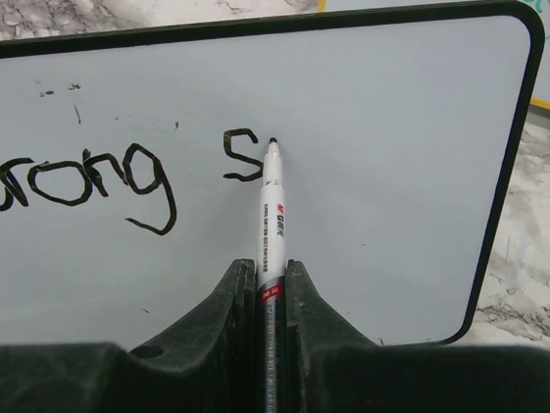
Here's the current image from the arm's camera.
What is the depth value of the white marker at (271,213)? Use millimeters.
157 mm.

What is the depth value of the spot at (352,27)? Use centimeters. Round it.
It's about 17 cm away.

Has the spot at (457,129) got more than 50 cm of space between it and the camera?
No.

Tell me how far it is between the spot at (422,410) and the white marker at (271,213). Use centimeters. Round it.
Close to 13 cm.

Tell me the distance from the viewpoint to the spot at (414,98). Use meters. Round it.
Estimated at 0.19 m.

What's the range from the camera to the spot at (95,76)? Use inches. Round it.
The spot at (95,76) sits about 7 in away.

